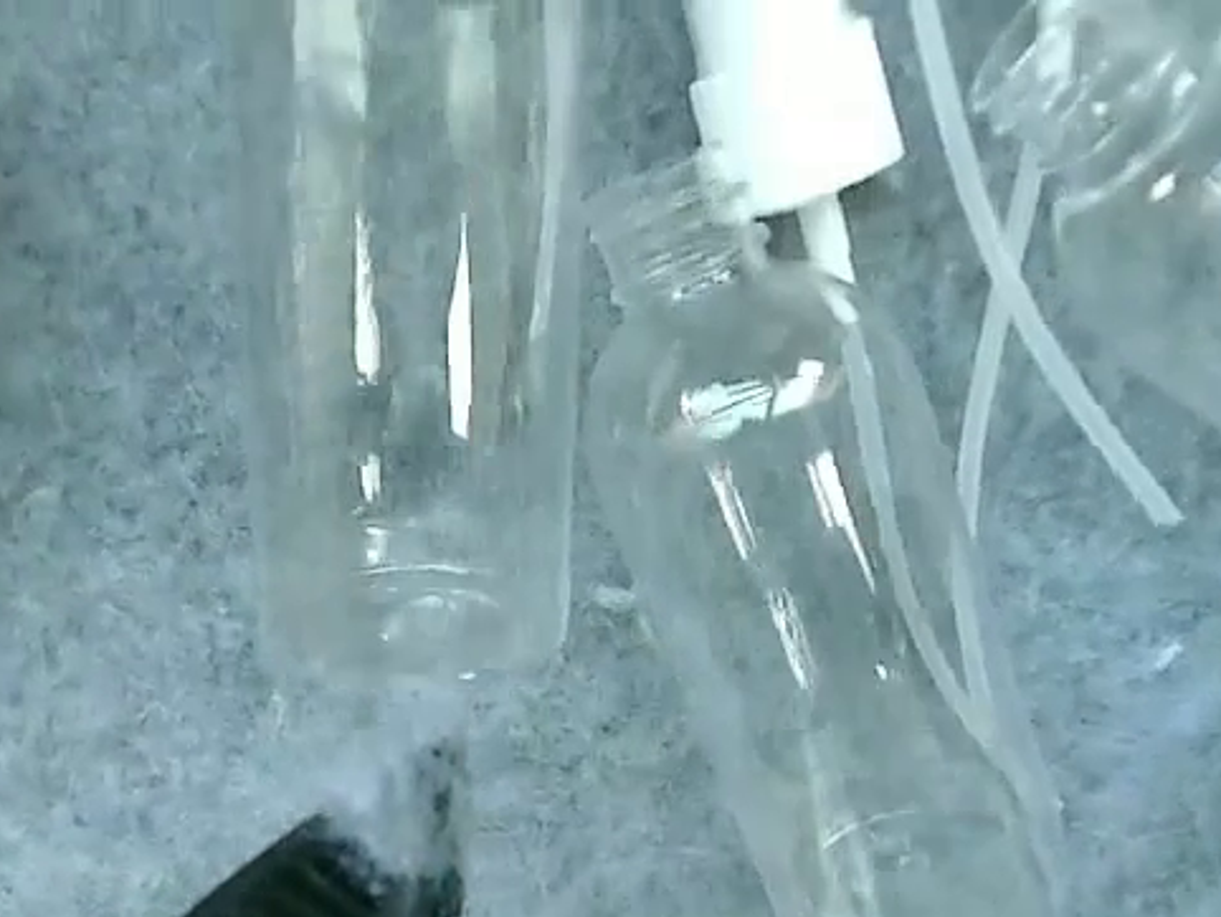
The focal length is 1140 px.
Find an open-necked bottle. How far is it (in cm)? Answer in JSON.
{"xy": [814, 611], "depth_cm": 17.3}
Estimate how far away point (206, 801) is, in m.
0.193
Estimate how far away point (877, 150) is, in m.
0.134
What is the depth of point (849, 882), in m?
0.191
